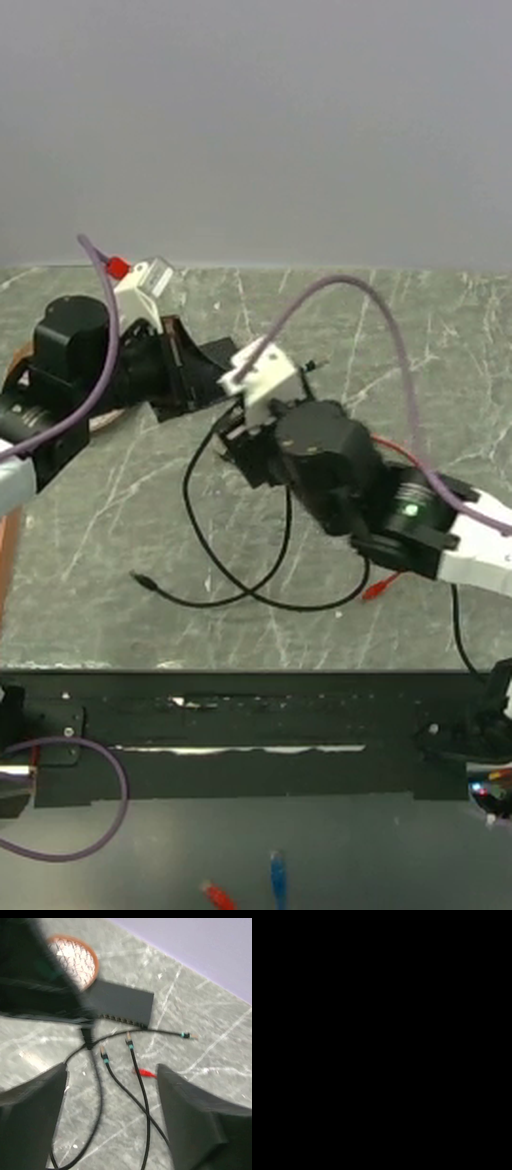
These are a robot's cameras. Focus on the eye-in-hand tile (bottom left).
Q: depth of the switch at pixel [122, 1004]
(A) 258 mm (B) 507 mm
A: (B)
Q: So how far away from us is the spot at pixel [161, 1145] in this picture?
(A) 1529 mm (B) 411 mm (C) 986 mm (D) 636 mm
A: (B)
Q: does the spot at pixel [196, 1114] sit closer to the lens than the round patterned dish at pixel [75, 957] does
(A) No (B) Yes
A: (B)
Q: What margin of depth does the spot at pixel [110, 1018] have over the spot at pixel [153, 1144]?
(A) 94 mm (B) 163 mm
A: (A)
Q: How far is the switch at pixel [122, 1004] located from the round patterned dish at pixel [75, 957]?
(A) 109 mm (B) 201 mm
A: (B)
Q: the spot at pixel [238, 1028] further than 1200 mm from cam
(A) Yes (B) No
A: (B)
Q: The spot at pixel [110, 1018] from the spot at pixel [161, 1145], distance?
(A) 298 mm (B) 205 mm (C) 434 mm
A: (A)
